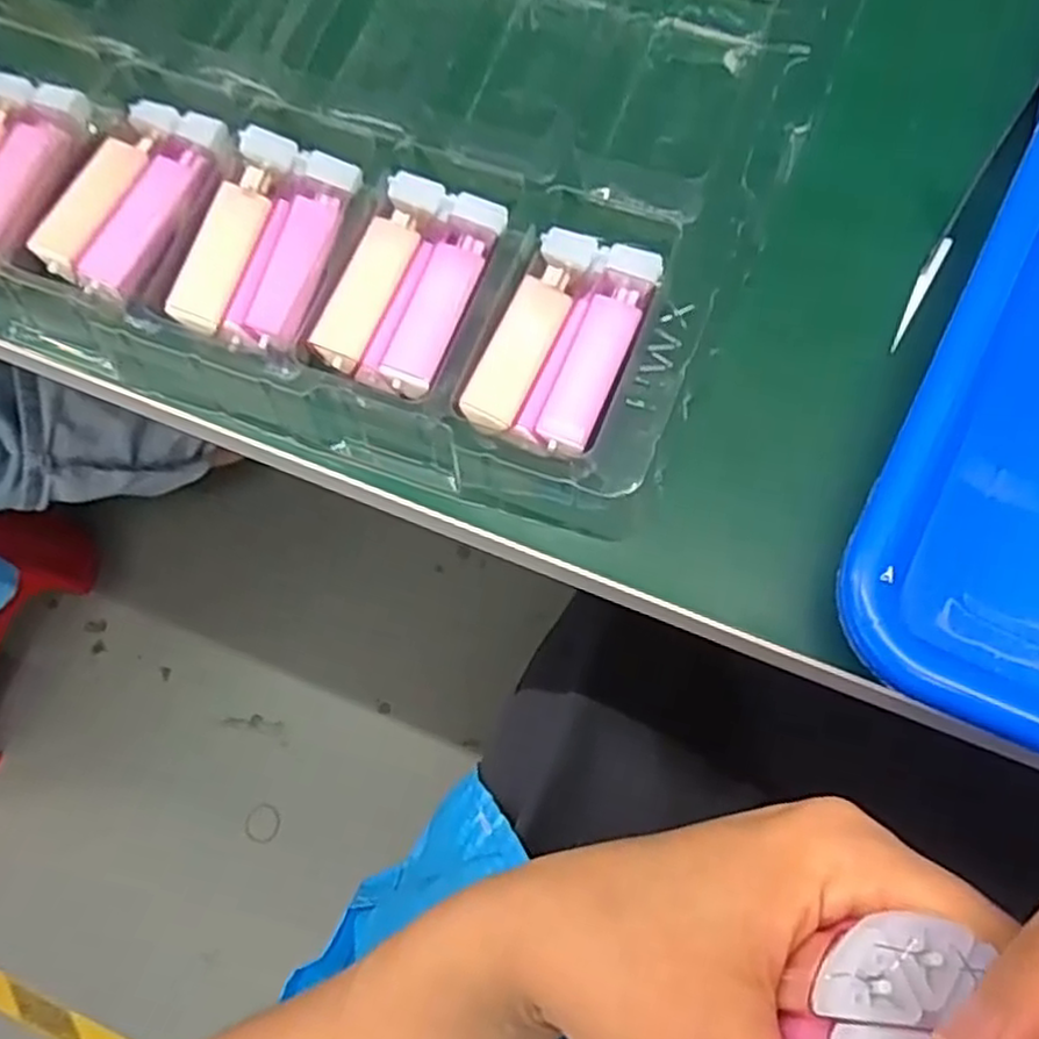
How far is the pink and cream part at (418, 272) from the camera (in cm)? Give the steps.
Endpoints: (465, 192), (368, 385)
Real size: about 6.9 cm
Apparent size = sqrt((465 - 368)^2 + (385 - 192)^2) = 216 px
Focal length: about 800 px
Depth = focal length * real size / apparent size = 800 * 6.9 / 216 = 25.6 cm
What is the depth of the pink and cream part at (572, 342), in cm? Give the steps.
Endpoints: (623, 243), (532, 445)
Real size: about 6.9 cm
Apparent size = sqrt((623 - 532)^2 + (445 - 243)^2) = 222 px
Depth = focal length * real size / apparent size = 800 * 6.9 / 222 = 24.9 cm
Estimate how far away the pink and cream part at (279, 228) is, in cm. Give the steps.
Endpoints: (292, 141), (210, 336)
Real size: about 6.9 cm
Apparent size = sqrt((292 - 210)^2 + (336 - 141)^2) = 212 px
Depth = focal length * real size / apparent size = 800 * 6.9 / 212 = 26.0 cm
